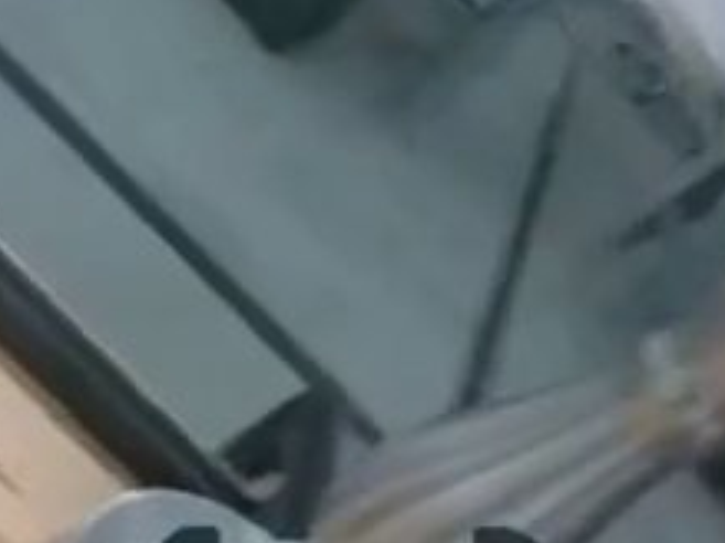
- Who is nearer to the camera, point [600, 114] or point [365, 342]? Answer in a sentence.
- Looking at point [600, 114] and point [365, 342], the camera sits closer to point [365, 342].
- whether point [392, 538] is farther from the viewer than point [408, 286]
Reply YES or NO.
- NO
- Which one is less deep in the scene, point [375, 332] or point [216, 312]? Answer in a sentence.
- Of point [375, 332] and point [216, 312], nearest the camera position is point [216, 312].
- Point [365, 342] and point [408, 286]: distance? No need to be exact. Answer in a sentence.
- A string stretched from point [365, 342] to point [408, 286] would measure 1 foot.
